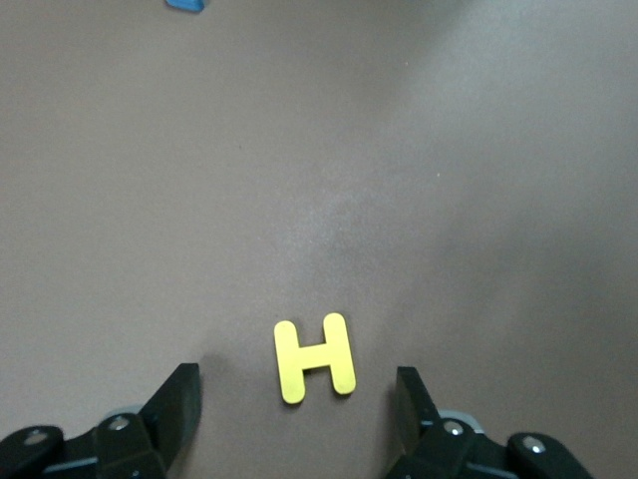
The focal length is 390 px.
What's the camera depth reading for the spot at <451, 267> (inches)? 7 inches
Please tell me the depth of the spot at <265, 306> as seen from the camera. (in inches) 7 inches
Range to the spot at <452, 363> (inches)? 6 inches
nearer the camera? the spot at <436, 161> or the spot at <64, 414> the spot at <64, 414>
